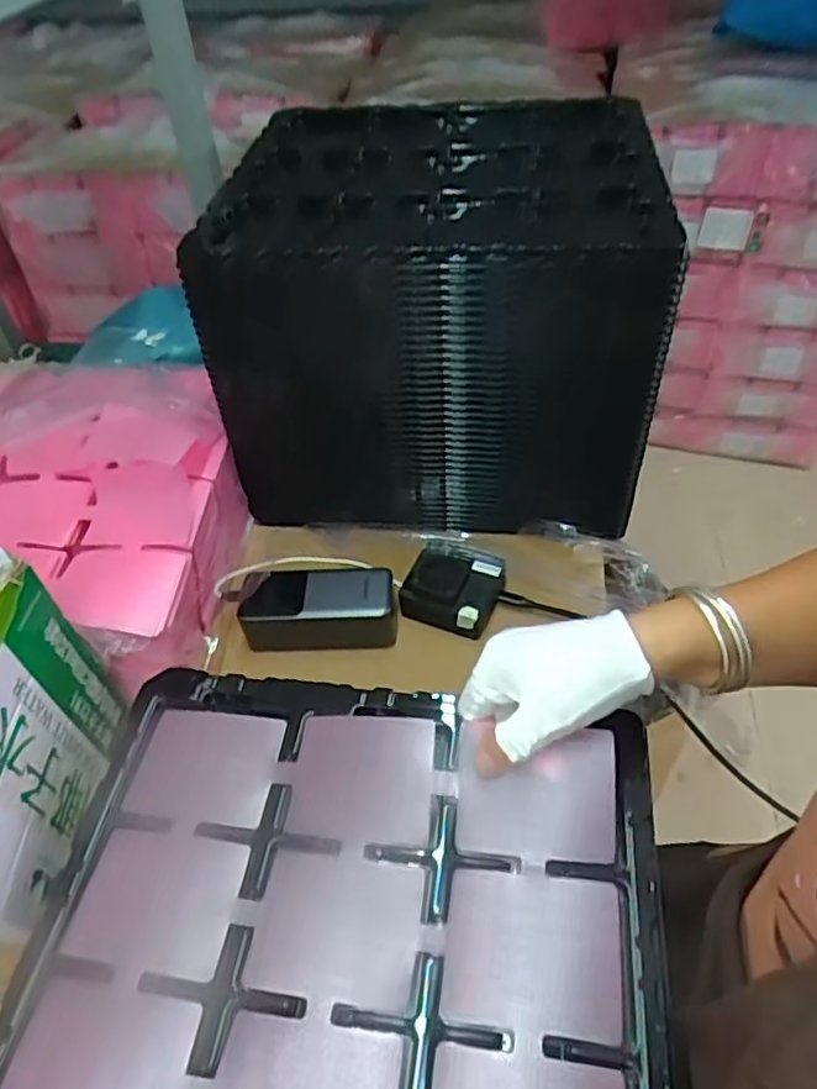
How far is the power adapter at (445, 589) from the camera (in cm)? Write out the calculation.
Edges: (409, 570), (496, 606)
Actual size ~ 8.4 cm
Apparent size = sqrt((496 - 409)**2 + (606 - 570)**2) = 94 px
Focal length ~ 710 px
Depth = focal length * actual size / apparent size = 710 * 8.4 / 94 = 63.4 cm
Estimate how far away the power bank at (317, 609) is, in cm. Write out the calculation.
Edges: (237, 613), (398, 608)
Actual size ~ 14.1 cm
Apparent size = sqrt((398 - 237)**2 + (613 - 608)**2) = 161 px
Depth = focal length * actual size / apparent size = 710 * 14.1 / 161 = 62.2 cm
